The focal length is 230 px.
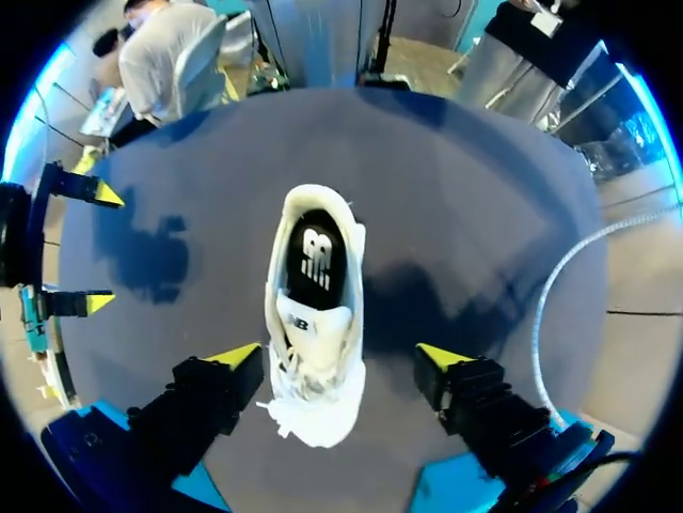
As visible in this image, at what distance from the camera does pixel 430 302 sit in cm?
26.6

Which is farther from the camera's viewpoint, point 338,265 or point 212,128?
point 212,128

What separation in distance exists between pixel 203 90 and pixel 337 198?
3.379 ft

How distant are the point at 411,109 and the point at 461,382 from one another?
0.38 metres

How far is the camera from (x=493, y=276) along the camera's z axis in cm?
26.9

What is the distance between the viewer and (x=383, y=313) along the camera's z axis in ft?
0.87

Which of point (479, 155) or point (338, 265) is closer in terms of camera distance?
point (338, 265)

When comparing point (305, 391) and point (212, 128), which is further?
point (212, 128)

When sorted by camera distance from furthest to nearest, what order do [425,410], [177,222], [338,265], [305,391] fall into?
[177,222], [425,410], [338,265], [305,391]

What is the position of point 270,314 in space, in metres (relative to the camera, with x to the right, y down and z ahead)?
(-0.057, 0.043, 0.175)

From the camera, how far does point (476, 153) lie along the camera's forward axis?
11.27 inches

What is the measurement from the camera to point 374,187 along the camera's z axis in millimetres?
280

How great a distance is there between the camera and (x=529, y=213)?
0.910 ft

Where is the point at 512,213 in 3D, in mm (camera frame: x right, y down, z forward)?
(276, -77, 277)

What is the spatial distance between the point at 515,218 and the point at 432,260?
177 mm

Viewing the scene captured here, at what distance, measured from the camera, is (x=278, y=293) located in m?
0.18

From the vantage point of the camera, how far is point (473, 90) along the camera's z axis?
0.63 m

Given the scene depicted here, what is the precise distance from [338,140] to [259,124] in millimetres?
132

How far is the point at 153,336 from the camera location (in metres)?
0.26

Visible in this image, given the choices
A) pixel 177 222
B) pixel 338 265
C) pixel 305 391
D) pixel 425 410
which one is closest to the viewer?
pixel 305 391

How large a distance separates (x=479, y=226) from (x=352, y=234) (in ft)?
0.70

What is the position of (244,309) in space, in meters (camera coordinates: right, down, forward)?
(-0.121, 0.061, 0.266)

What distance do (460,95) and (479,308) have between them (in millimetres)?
1021
